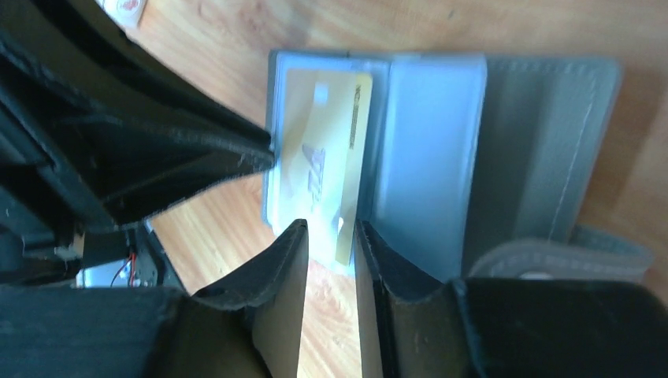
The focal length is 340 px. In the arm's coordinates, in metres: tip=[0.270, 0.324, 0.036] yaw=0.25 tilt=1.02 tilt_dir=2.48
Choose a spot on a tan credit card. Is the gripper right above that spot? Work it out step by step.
Tan credit card: at (328, 94)
Where the gripper would land: (332, 224)
Error right in the picture ≈ 0.000 m
Error up in the picture ≈ 0.058 m
Picture right, in the arm's axes = (cos(yaw), sin(yaw)) = (cos(0.25), sin(0.25)) = (0.969, 0.247)
Picture up, in the arm's axes = (-sin(yaw), cos(yaw)) = (-0.247, 0.969)
Move = error right × picture right + error up × picture up = 0.000 × (0.969, 0.247) + 0.058 × (-0.247, 0.969) = (-0.014, 0.056) m
Goal = tip + move = (0.270, 0.324) + (-0.014, 0.056) = (0.256, 0.380) m
Distance to move = √((-0.014)² + 0.056²) = 0.058 m
Lined up (within 0.02 m)? 0.058 ≥ 0.02, so no
